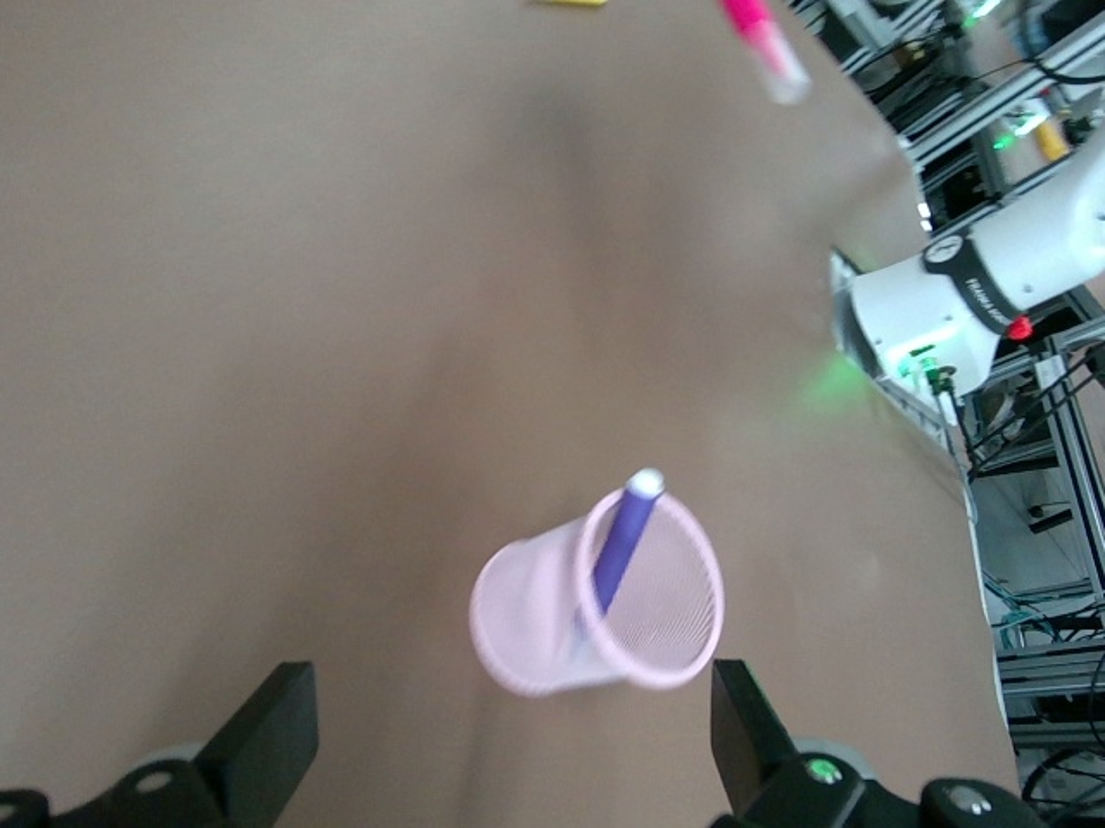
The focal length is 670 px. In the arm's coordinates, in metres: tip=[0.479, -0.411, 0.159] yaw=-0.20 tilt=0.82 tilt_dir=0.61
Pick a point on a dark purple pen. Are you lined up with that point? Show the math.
Dark purple pen: at (620, 540)
Spot straight below the gripper: (303, 713)
Gap right in the picture ≈ 0.102 m
Gap up in the picture ≈ 0.070 m
Picture right, in the arm's axes = (cos(yaw), sin(yaw)) = (cos(-0.20), sin(-0.20)) = (0.980, -0.199)
Picture up, in the arm's axes = (-sin(yaw), cos(yaw)) = (0.199, 0.980)
Move = gap right × picture right + gap up × picture up = 0.102 × (0.980, -0.199) + 0.070 × (0.199, 0.980) = (0.114, 0.048) m
New position = tip + move = (0.479, -0.411) + (0.114, 0.048) = (0.593, -0.363) m
Distance to move = √(0.114² + 0.048²) = 0.124 m
Lined up (within 0.02 m)? 0.124 ≥ 0.02, so no
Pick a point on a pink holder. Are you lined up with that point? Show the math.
Pink holder: at (591, 608)
Spot straight below the gripper: (303, 713)
Gap right in the picture ≈ 0.092 m
Gap up in the picture ≈ 0.040 m
Picture right, in the arm's axes = (cos(yaw), sin(yaw)) = (cos(-0.20), sin(-0.20)) = (0.980, -0.199)
Picture up, in the arm's axes = (-sin(yaw), cos(yaw)) = (0.199, 0.980)
Move = gap right × picture right + gap up × picture up = 0.092 × (0.980, -0.199) + 0.040 × (0.199, 0.980) = (0.098, 0.021) m
New position = tip + move = (0.479, -0.411) + (0.098, 0.021) = (0.577, -0.390) m
Distance to move = √(0.098² + 0.021²) = 0.100 m
Lined up (within 0.02 m)? 0.100 ≥ 0.02, so no
